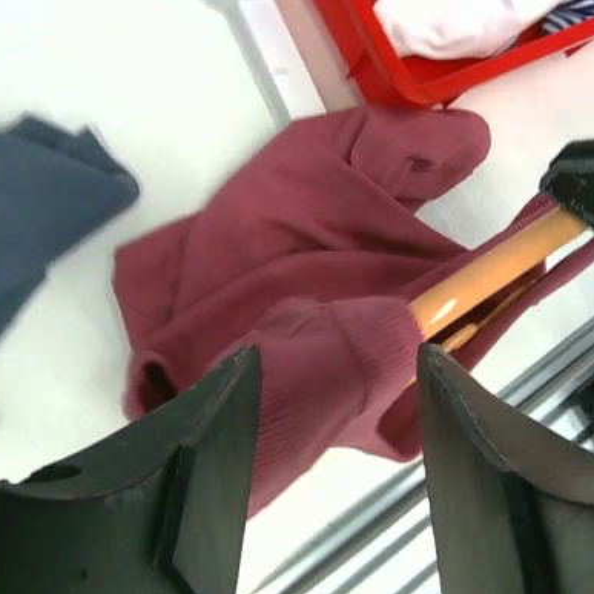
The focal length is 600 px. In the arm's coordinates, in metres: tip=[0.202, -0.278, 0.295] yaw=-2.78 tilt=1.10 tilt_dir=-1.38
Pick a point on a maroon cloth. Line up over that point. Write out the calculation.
Maroon cloth: pixel (303, 264)
Spot straight below the gripper: (318, 363)
Error right in the image ≈ 0.054 m (measured in the arm's xy plane; from this camera angle, the point appears left of the landing spot)
Error up in the image ≈ 0.084 m
Image right, in the arm's axes = (cos(yaw), sin(yaw)) = (cos(-2.78), sin(-2.78)) = (-0.935, -0.354)
Image up, in the arm's axes = (-sin(yaw), cos(yaw)) = (0.354, -0.935)
Move = error right × image right + error up × image up = 0.054 × (-0.935, -0.354) + 0.084 × (0.354, -0.935) = (-0.021, -0.098) m
Goal = tip + move = (0.202, -0.278) + (-0.021, -0.098) = (0.181, -0.376) m
Distance to move = √((-0.021)² + (-0.098)²) = 0.100 m
Lined up to begin with (within 0.02 m)? 0.100 ≥ 0.02, so no
